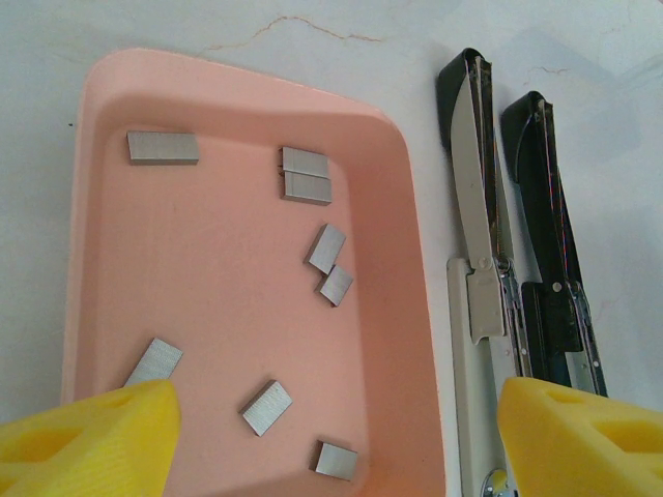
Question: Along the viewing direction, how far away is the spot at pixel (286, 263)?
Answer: 191 millimeters

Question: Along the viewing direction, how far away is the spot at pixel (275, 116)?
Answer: 176 millimeters

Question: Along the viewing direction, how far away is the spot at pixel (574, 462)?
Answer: 66 millimeters

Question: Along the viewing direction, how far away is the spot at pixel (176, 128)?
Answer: 174 millimeters

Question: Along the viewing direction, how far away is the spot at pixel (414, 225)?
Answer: 181 millimeters

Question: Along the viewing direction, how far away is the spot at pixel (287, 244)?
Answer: 193 millimeters

